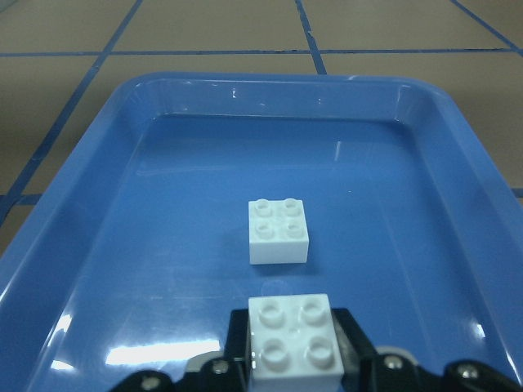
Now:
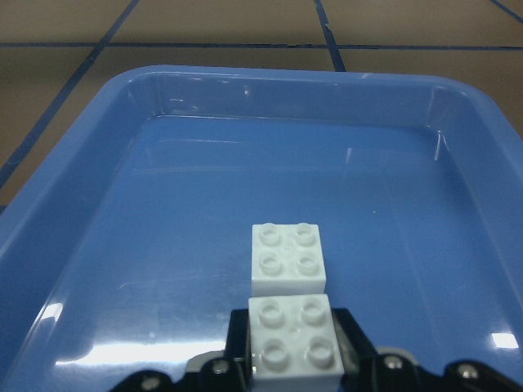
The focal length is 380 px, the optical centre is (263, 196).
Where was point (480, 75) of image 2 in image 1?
[445, 75]
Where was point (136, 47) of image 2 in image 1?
[137, 55]
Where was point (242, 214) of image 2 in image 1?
[239, 196]
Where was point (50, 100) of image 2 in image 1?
[63, 104]
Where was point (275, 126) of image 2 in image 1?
[265, 123]
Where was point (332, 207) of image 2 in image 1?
[315, 189]
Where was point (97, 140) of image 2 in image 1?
[114, 137]
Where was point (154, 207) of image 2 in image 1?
[164, 193]
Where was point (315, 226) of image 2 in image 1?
[300, 201]
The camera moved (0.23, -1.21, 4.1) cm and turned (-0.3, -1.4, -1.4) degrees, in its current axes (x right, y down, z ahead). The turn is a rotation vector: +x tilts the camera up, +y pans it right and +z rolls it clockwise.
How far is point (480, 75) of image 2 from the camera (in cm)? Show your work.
In image 1: (445, 75)
Lens distortion: small
Corrected for the turn = (445, 75) rotated by (0.3, 1.4, 1.4) degrees = (460, 76)
Parallax in x = 460 - 480 = -20 px
Pixels from centre = 460 - 263 = 197 px
Depth = (focal length * move right - pixels from centre * move ahead) / parallax = (380 * 0.23 - 197 * 4.1) / (-20) = (87.4 - 807.7) / (-20) = -720.3 / (-20) = 36.0 cm
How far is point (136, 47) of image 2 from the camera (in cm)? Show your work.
In image 1: (137, 55)
Lens distortion: small
Corrected for the turn = (137, 55) rotated by (0.3, 1.4, 1.4) degrees = (150, 51)
Parallax in x = 150 - 136 = 14 px
Pixels from centre = 150 - 263 = -113 px
Depth = (focal length * move right - pixels from centre * move ahead) / parallax = (380 * 0.23 - (-113) * 4.1) / 14 = (87.4 - (-463.3)) / 14 = 550.7 / 14 = 39.3 cm
